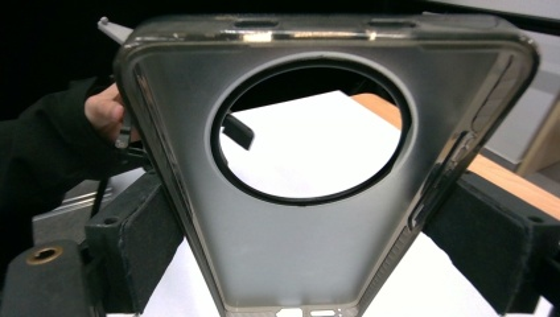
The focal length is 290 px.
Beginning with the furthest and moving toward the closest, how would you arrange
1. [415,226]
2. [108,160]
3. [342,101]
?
1. [342,101]
2. [108,160]
3. [415,226]

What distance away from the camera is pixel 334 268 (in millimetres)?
114

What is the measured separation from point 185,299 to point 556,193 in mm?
1654

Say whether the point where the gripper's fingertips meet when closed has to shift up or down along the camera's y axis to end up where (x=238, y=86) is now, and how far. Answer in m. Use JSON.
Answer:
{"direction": "up", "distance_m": 0.021}

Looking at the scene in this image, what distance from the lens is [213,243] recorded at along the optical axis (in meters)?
0.096

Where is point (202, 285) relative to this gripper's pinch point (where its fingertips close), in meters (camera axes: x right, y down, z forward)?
(-0.089, 0.127, 0.186)

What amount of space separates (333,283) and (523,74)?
106mm

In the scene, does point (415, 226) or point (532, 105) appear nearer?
point (415, 226)

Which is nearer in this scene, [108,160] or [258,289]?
[258,289]

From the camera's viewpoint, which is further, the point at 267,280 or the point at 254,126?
the point at 254,126

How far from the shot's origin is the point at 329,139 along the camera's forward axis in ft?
1.728

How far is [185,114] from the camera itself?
60mm

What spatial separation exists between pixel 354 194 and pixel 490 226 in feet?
0.109

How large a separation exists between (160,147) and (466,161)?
0.073m

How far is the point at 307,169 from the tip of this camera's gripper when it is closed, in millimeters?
345

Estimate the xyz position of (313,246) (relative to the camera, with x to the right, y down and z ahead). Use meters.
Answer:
(0.012, 0.030, 0.098)

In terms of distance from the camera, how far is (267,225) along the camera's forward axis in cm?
8.9

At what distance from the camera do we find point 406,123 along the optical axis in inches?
2.53

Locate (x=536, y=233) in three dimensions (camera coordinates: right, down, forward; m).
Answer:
(0.054, 0.016, 0.060)

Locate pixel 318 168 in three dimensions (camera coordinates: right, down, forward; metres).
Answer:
(0.063, 0.016, 0.457)

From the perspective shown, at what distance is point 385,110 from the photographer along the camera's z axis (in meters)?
0.651

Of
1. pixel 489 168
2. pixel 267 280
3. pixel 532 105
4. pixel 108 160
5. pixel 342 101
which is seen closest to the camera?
pixel 267 280

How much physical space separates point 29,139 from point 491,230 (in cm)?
42.4

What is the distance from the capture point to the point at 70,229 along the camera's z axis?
1.198 meters

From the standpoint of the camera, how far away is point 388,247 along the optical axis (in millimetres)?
98

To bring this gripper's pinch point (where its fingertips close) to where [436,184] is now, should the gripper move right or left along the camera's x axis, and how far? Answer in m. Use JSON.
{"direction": "right", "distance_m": 0.033}
